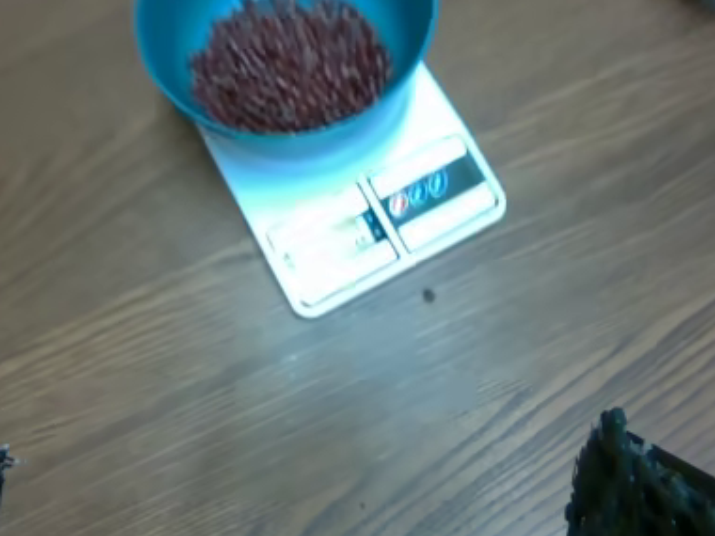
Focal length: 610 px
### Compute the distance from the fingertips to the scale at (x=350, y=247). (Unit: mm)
295 millimeters

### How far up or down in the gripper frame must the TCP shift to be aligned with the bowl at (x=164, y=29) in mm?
24 millimeters up

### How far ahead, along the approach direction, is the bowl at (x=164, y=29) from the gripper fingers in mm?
314 millimeters

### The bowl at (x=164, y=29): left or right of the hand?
left

